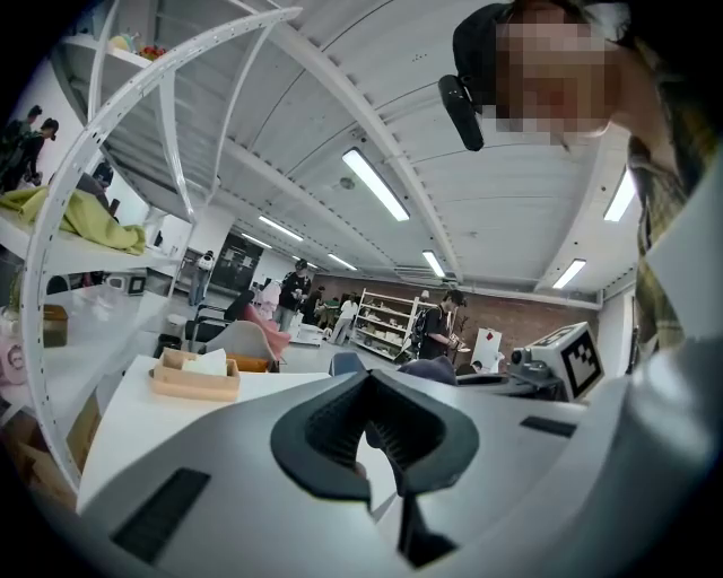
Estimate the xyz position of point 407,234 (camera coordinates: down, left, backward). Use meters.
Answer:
(-1.123, -0.893, -3.423)

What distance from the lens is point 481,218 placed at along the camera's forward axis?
7.210 feet

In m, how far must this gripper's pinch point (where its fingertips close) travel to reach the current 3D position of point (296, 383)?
0.704

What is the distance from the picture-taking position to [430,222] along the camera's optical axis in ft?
8.232

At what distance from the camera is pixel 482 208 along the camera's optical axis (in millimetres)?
2001

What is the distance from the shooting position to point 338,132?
1.584 m

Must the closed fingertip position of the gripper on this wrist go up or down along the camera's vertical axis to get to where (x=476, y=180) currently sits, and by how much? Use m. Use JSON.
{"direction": "up", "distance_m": 1.349}

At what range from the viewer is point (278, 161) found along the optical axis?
2.240 metres

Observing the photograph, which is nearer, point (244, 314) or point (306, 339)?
point (244, 314)

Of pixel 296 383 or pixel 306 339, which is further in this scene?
pixel 306 339

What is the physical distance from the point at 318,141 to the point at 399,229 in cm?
218.8

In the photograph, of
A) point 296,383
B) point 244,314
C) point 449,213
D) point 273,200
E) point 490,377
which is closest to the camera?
point 490,377

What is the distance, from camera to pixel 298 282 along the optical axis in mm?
2655

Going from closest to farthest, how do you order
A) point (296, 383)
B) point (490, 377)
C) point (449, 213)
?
point (490, 377) → point (296, 383) → point (449, 213)

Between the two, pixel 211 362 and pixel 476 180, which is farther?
pixel 476 180

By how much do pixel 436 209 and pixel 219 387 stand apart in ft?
9.758

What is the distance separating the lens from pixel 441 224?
8.816 feet

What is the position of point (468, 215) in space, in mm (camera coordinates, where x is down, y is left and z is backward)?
(-1115, -1584, -2262)

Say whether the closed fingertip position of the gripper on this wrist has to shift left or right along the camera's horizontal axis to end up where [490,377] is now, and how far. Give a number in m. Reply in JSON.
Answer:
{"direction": "right", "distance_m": 0.154}

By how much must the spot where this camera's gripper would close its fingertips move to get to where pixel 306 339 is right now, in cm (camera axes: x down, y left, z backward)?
(120.3, 141.4, -383.5)

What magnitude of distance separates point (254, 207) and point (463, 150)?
4.867 metres

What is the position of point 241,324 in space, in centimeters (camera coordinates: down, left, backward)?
(27.6, 92.1, -110.1)

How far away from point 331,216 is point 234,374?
11.600 ft

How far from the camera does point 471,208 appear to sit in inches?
82.85

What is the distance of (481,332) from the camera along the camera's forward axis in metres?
3.557

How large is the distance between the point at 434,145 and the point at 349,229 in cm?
266.7

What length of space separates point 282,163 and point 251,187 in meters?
1.513
